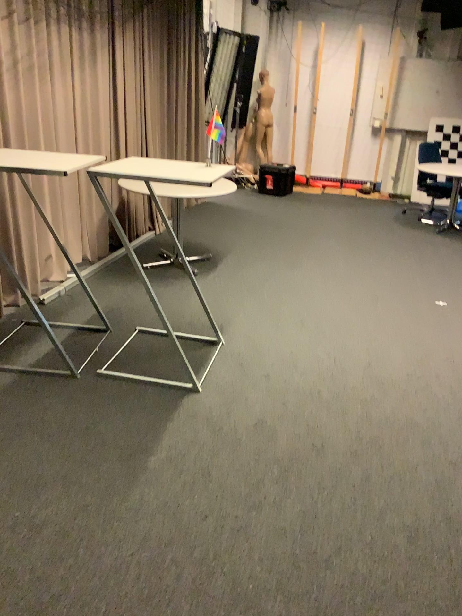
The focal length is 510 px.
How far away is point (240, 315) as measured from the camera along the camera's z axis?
362cm

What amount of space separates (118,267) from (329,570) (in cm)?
315

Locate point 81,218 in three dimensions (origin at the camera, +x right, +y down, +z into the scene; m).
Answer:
(-1.20, -0.67, 4.14)

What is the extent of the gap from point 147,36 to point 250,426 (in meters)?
3.86

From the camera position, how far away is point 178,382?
2.76 metres

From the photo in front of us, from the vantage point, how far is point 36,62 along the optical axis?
3.33 meters

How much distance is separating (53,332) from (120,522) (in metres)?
1.61

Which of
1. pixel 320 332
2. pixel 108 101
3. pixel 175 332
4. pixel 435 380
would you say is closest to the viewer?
pixel 435 380

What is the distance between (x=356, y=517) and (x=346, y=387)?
96cm

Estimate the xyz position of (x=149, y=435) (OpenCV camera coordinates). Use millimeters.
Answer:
(-371, 616, 2346)

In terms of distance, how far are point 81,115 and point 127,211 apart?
994mm

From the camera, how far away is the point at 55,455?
2.19 metres

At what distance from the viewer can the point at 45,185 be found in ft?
12.2

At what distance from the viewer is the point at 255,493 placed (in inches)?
80.5

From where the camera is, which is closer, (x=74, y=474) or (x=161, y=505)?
(x=161, y=505)

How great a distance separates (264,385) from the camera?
280 centimetres

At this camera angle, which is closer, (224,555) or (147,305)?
(224,555)

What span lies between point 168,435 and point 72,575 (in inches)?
30.8

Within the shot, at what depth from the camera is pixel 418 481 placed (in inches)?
85.0

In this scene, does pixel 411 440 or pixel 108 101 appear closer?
pixel 411 440

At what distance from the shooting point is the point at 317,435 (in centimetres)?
242

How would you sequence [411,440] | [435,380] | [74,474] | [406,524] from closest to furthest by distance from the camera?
[406,524], [74,474], [411,440], [435,380]

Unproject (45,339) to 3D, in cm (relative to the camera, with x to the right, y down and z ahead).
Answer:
(-109, 23, 303)
